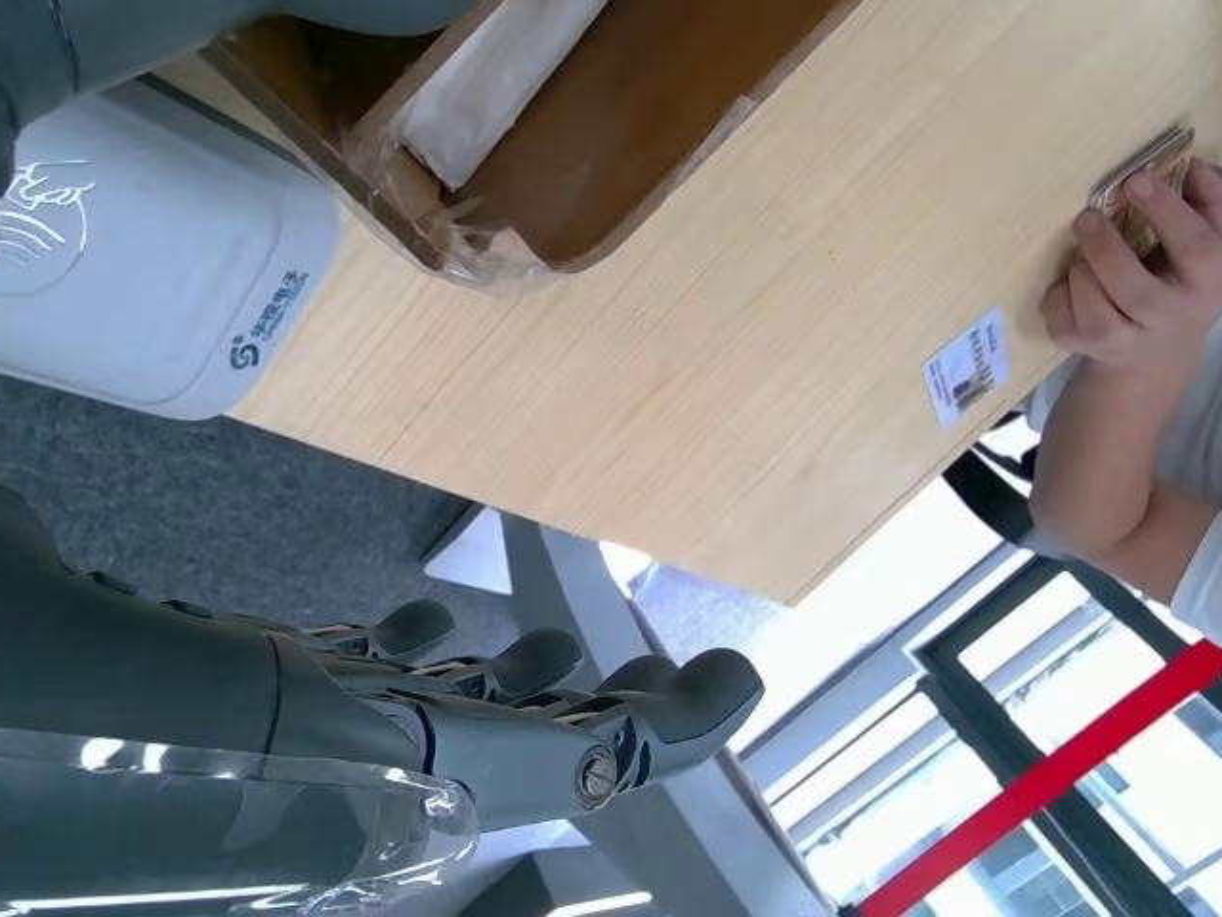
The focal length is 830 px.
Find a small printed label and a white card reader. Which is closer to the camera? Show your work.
Small printed label: at (972, 365), depth: about 49.6 cm
White card reader: at (140, 258), depth: about 20.9 cm
Depths: 20.9 < 49.6
Closer: white card reader
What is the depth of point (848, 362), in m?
0.436
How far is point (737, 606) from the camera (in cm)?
242.2
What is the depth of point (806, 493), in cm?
51.2
